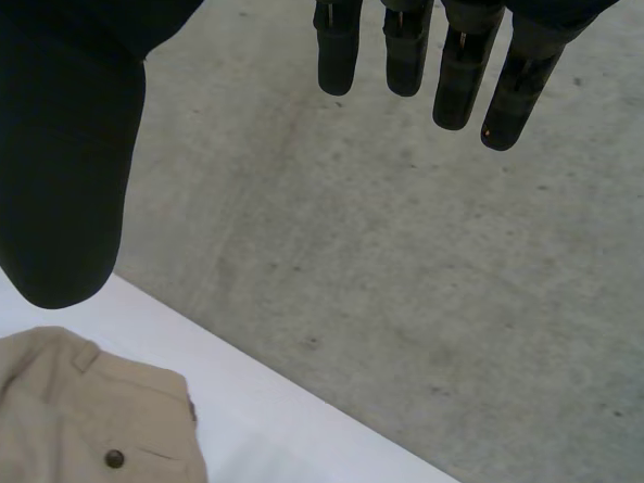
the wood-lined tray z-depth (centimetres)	Not in the image.
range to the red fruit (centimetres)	Not in the image.
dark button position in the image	[113, 458]
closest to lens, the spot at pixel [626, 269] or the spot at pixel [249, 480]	spot at pixel [249, 480]
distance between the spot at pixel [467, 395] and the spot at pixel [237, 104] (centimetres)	58.0
